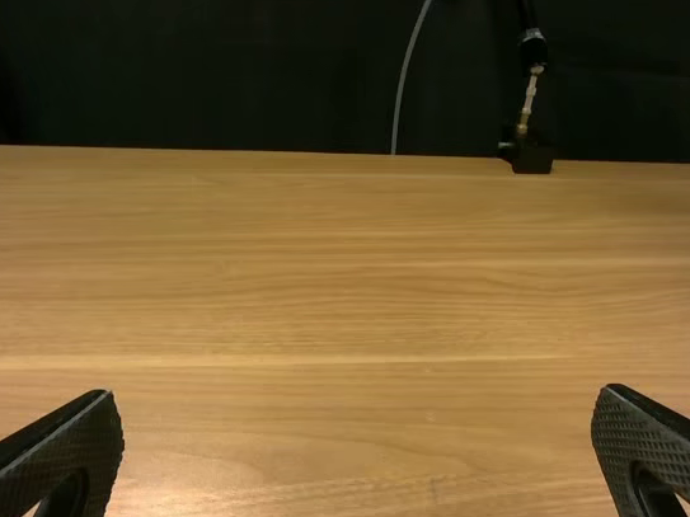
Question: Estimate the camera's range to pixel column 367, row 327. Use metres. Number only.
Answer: 0.341

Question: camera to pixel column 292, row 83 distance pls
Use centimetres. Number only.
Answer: 62.0

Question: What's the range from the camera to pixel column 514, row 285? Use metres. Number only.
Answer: 0.391

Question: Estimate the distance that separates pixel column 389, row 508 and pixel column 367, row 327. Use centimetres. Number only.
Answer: 12.8

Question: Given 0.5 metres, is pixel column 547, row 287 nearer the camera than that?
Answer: yep

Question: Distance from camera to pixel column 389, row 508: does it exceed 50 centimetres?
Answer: nope

